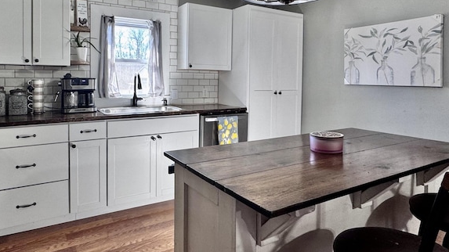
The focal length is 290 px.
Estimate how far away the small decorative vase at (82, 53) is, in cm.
302.9
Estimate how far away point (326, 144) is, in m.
1.667
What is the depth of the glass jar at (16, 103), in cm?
266.0
